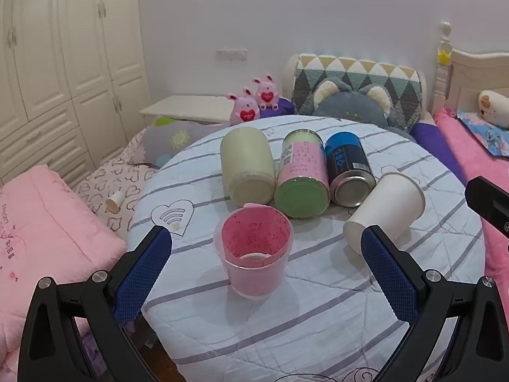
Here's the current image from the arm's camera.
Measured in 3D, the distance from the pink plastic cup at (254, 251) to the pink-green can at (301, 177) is 3.8in.
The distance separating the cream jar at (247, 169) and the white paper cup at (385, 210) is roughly 6.5in.
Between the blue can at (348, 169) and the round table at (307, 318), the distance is 7.0in.
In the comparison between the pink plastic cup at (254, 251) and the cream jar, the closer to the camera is the pink plastic cup.
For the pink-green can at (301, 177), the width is 2.3in.
